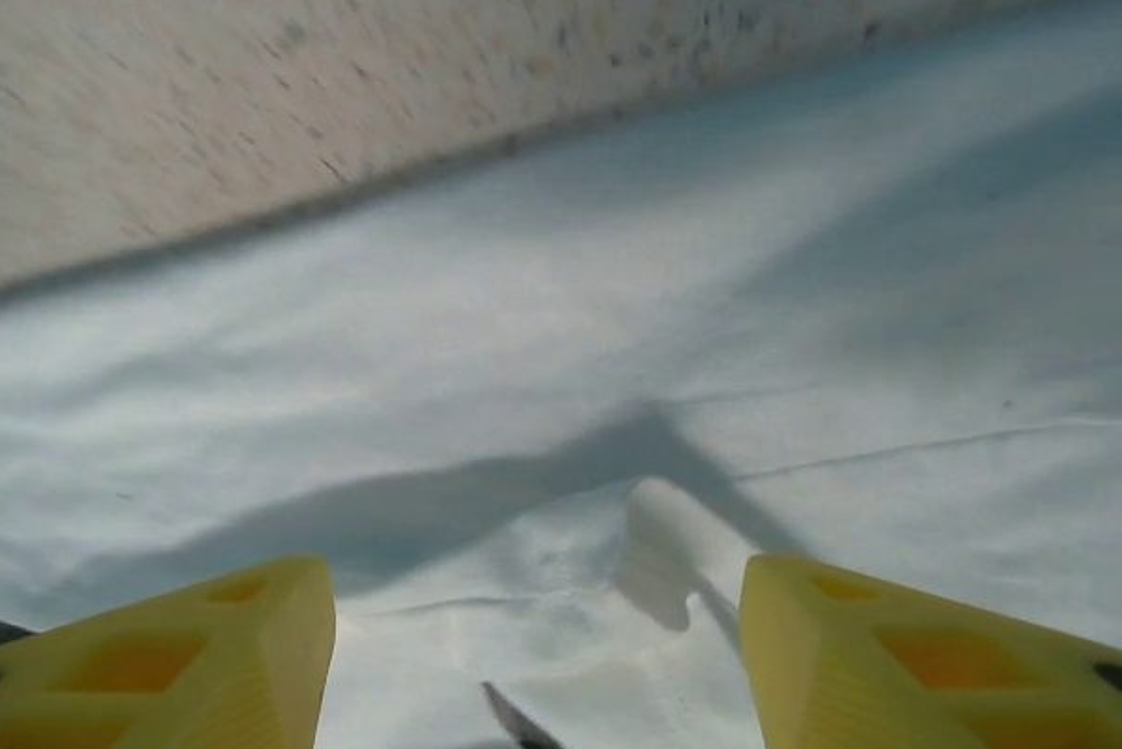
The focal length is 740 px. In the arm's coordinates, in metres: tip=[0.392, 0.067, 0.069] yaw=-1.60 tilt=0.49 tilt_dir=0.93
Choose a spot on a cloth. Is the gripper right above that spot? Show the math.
Cloth: pixel (803, 314)
Spot straight below the gripper: (652, 442)
Error right in the picture ~ 0.026 m
Error up in the picture ~ 0.028 m
Picture right, in the arm's axes = (cos(yaw), sin(yaw)) = (cos(-1.60), sin(-1.60)) = (-0.029, -1.000)
Picture up, in the arm's axes = (-sin(yaw), cos(yaw)) = (1.000, -0.029)
Move = error right * picture right + error up * picture up = 0.026 * (-0.029, -1.000) + 0.028 * (1.000, -0.029) = (0.027, -0.027) m
Goal = tip + move = (0.392, 0.067) + (0.027, -0.027) = (0.419, 0.040) m
Length of the move = sqrt(0.027**2 + (-0.027)**2) = 0.038 m
Lined up (within 0.02 m)? 0.038 >= 0.02, so no
